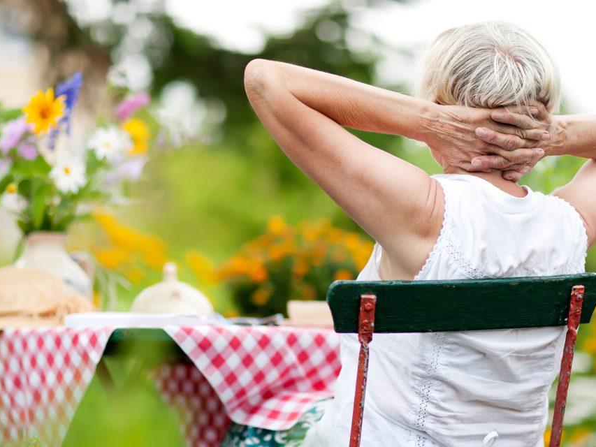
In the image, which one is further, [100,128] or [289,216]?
[289,216]

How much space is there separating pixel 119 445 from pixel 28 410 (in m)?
1.52

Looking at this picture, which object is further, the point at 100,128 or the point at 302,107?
the point at 100,128

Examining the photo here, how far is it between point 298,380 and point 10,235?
42.3 feet

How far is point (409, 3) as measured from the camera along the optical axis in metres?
8.27

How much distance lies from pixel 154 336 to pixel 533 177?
2105mm

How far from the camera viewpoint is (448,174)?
1.61 meters

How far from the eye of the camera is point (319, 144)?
4.86 feet

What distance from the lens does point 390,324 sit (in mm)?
1389

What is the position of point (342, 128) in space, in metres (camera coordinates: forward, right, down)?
(1.50, 0.08, -0.17)

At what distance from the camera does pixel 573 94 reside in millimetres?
14615

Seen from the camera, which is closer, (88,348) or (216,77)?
(88,348)

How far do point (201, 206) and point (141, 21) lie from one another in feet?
8.86

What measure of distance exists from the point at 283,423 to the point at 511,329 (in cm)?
59

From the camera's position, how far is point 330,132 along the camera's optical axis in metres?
1.49

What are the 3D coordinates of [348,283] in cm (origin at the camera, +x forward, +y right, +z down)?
(135, 8, 10)

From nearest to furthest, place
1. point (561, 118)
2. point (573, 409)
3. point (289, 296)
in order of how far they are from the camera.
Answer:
1. point (561, 118)
2. point (289, 296)
3. point (573, 409)

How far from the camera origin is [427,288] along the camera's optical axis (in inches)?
54.8

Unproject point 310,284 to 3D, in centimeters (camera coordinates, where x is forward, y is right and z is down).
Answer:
(417, 6, 30)

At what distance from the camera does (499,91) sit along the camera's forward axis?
5.08 ft

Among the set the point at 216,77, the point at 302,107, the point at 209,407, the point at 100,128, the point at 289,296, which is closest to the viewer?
the point at 302,107

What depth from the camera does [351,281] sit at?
1.33 m

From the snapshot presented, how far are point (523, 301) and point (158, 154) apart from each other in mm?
2502
